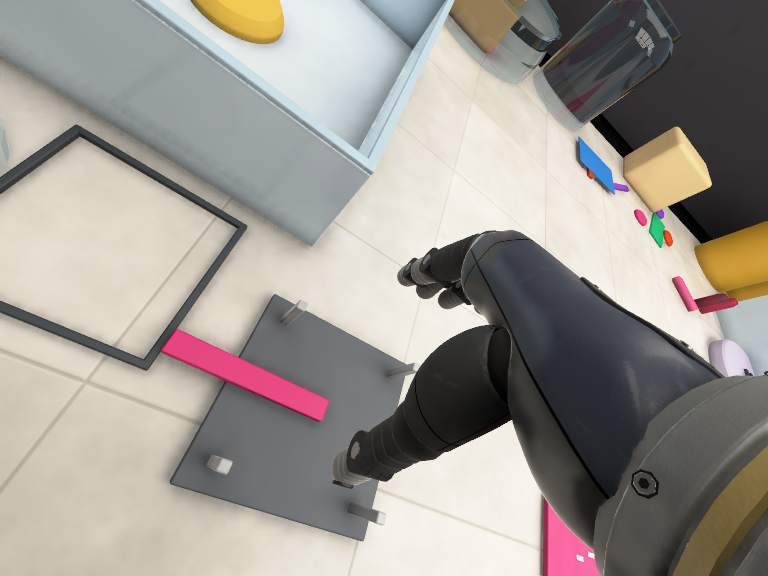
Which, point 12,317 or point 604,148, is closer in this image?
point 12,317

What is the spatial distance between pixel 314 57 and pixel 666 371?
68.3cm

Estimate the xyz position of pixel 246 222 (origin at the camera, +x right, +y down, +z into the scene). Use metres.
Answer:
(-0.171, -0.081, 0.417)

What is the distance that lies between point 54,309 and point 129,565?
0.721ft

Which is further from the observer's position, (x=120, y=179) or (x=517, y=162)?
(x=517, y=162)

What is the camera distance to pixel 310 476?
34.3 cm

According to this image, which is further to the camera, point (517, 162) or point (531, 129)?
point (531, 129)

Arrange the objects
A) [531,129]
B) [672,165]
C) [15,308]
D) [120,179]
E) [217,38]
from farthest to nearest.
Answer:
1. [672,165]
2. [531,129]
3. [217,38]
4. [120,179]
5. [15,308]

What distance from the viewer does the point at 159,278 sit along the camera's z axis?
0.34 meters

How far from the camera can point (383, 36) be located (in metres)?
0.73

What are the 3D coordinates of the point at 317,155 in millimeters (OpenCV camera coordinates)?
(-65, -129, 327)

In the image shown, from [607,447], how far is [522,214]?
0.82 m

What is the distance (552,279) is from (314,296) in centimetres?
36.2

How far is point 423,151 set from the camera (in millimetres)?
674

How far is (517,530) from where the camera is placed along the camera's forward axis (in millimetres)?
475

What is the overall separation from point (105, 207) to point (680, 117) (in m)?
2.03

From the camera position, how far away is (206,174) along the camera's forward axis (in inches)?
15.46

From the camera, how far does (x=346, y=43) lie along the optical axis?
2.114ft

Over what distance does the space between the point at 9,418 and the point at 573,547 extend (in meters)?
0.69

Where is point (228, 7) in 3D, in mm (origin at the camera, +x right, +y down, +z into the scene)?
(-220, -397, 475)

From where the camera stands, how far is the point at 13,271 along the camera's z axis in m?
0.29

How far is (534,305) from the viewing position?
9.1 centimetres

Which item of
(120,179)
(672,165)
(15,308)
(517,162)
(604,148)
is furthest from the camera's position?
(604,148)
